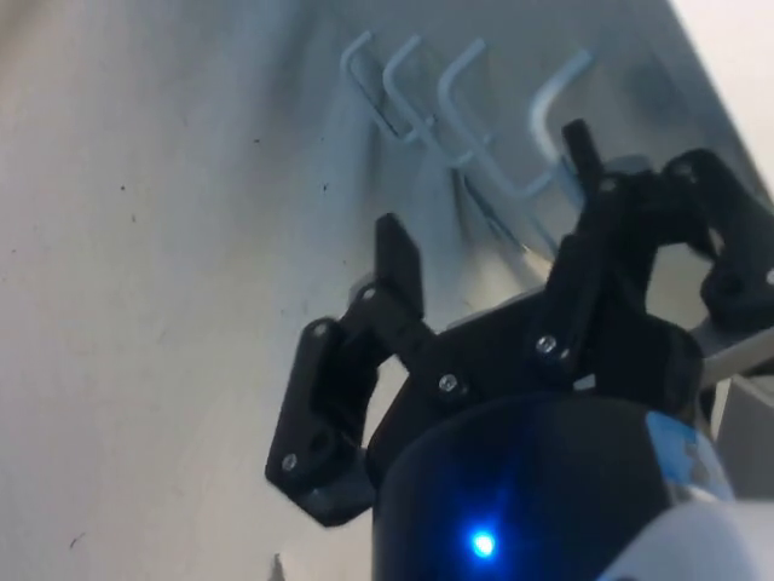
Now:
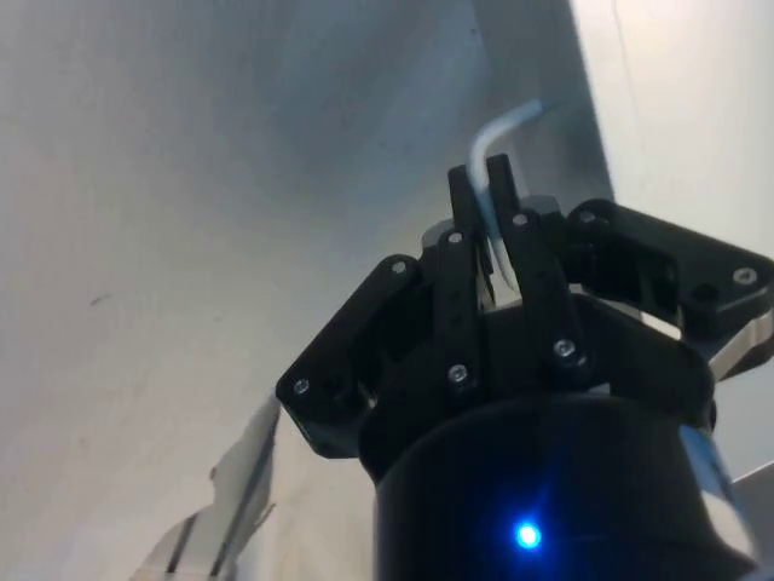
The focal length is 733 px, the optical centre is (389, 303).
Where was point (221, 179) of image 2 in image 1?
[143, 400]
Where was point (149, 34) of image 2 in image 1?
[24, 307]
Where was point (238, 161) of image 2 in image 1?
[152, 379]
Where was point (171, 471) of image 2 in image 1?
out of view
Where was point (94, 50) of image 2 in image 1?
out of view
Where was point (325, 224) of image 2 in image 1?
[258, 401]
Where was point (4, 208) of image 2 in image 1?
out of view
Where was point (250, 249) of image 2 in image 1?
[197, 448]
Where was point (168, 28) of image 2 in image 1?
[39, 296]
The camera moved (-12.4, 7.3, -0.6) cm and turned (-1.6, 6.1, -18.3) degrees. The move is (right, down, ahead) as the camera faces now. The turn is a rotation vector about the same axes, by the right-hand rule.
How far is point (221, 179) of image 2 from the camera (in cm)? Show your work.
In image 1: (143, 400)
Lens distortion: small
With the camera's turn undone = (143, 400) rotated by (1.6, -6.1, 18.3) degrees = (39, 285)
Shift in x = 39 - 221 = -182 px
Pixels from centre = 39 - 389 = -350 px
Depth = (focal length * move right - pixels from centre * move ahead) / shift = (733 * (-12.4) - (-350) * (-0.6)) / (-182) = (-9089.2 - 210) / (-182) = -9299.2 / (-182) = 51.1 cm
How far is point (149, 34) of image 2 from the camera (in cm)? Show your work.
In image 1: (24, 307)
Lens distortion: small
With the camera's turn undone = (24, 307) rotated by (1.6, -6.1, 18.3) degrees = (-57, 151)
Shift in x = -57 - 149 = -206 px
Pixels from centre = -57 - 389 = -446 px
Depth = (focal length * move right - pixels from centre * move ahead) / shift = (733 * (-12.4) - (-446) * (-0.6)) / (-206) = (-9089.2 - 267.6) / (-206) = -9356.8 / (-206) = 45.4 cm
